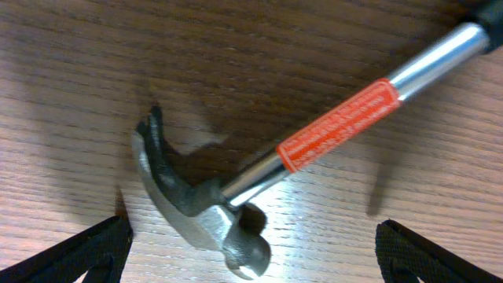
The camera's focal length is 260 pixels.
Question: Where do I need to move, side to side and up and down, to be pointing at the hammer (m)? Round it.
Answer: 0.01 metres to the left and 0.02 metres up.

